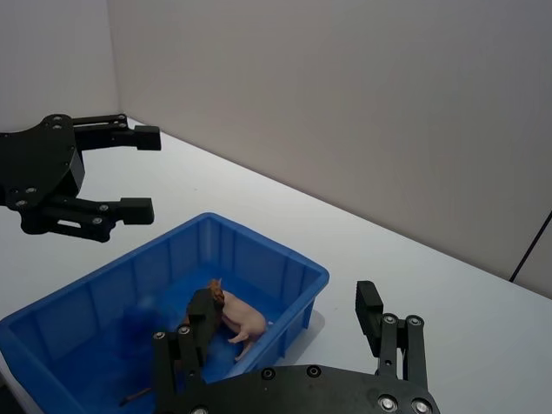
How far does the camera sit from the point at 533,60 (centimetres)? Its depth is about 39 centimetres.
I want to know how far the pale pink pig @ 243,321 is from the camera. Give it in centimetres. Roughly 34 centimetres.
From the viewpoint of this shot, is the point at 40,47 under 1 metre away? yes
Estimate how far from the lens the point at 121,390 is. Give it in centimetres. About 30 centimetres.
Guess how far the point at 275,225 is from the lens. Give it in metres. Around 0.55 metres.
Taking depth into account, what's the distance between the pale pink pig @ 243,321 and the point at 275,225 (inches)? Approximately 9 inches.
